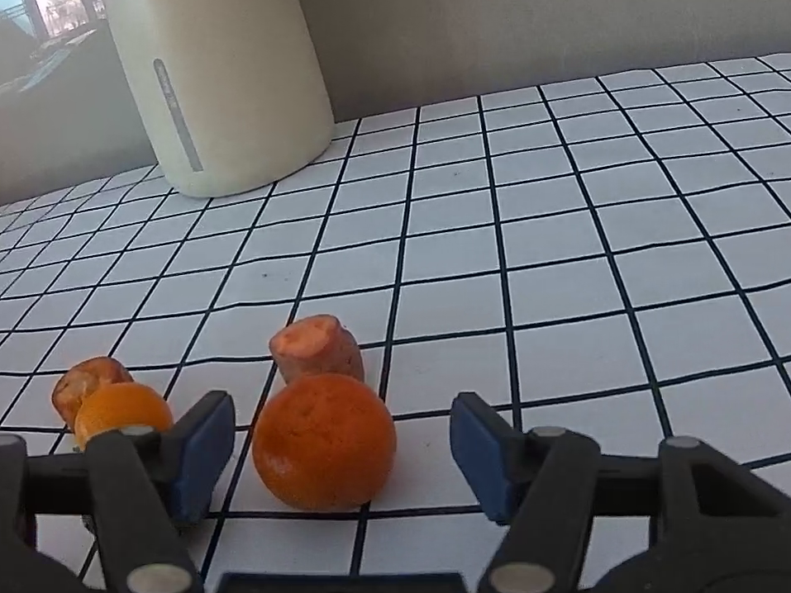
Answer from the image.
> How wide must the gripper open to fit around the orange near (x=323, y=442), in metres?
about 0.041 m
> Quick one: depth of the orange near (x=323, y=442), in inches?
about 6.4 in
